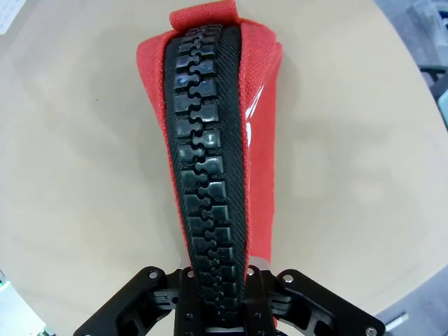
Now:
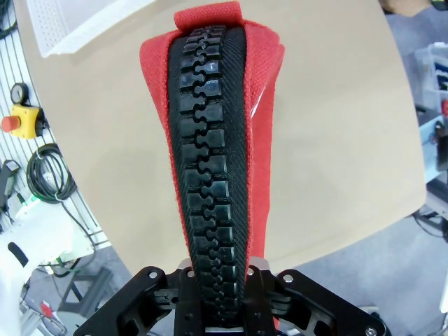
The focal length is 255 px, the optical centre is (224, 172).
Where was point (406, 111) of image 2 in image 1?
[403, 80]
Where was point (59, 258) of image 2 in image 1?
[44, 332]
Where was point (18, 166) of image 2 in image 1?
out of view
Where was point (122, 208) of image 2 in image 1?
[41, 301]
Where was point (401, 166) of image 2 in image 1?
[418, 197]
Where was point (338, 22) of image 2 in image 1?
out of view
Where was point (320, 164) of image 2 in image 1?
hidden
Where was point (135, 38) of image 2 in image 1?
out of view
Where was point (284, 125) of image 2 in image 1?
[144, 187]
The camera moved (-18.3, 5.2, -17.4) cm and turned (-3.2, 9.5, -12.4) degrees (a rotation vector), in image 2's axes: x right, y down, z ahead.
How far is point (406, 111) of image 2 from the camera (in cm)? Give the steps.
In image 1: (403, 80)
Lens distortion: too large to triangulate
Depth ≈ 34.0 cm
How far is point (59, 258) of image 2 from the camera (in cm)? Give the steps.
In image 1: (44, 332)
Lens distortion: too large to triangulate
Depth ≈ 55.8 cm
